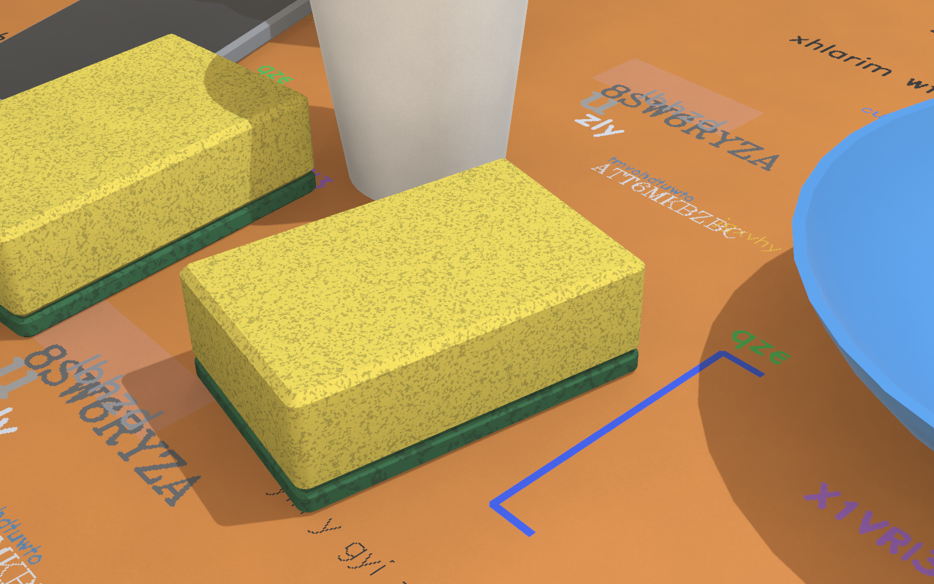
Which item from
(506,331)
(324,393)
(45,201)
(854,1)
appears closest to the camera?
(324,393)

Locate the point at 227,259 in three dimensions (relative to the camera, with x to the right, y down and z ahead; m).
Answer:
(-0.056, -0.008, 0.316)

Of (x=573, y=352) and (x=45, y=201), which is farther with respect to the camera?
(x=45, y=201)

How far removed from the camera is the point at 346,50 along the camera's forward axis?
1.202ft

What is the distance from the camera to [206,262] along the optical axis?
0.315 m

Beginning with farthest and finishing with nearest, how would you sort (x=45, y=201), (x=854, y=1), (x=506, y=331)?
(x=854, y=1) > (x=45, y=201) > (x=506, y=331)

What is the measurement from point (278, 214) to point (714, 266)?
127 millimetres

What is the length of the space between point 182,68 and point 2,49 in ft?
0.344

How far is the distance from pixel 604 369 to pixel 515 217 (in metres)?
0.043

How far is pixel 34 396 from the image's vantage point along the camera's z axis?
0.328m

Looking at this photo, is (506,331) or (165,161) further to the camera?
(165,161)

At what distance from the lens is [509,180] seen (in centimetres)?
34.3

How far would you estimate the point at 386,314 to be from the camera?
298 millimetres

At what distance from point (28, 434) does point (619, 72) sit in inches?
9.52

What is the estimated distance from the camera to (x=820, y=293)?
0.947ft

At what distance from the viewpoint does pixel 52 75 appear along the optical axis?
17.79 inches

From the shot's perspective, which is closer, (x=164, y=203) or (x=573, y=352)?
(x=573, y=352)

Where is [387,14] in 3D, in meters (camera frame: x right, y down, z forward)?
(-0.021, -0.072, 0.352)

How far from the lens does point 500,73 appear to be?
0.376m

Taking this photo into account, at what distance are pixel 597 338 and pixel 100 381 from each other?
12.3 cm

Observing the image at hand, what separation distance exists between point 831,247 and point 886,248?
0.087ft

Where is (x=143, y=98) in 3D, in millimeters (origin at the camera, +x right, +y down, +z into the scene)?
(-93, -55, 385)

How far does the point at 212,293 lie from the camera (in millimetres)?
305
